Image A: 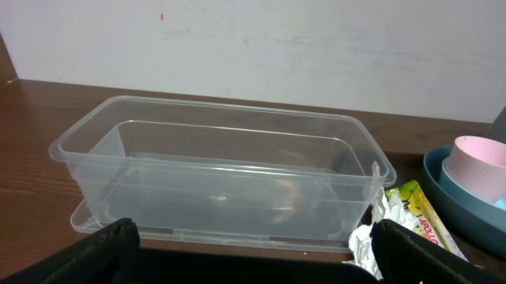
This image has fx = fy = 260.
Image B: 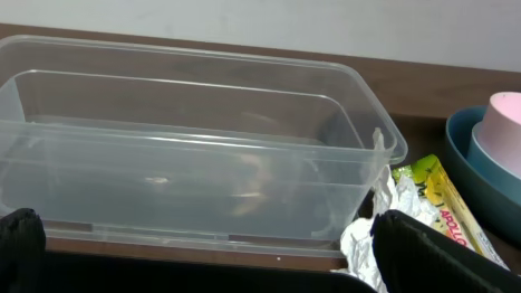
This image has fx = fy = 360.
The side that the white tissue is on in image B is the right.
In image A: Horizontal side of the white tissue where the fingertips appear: left
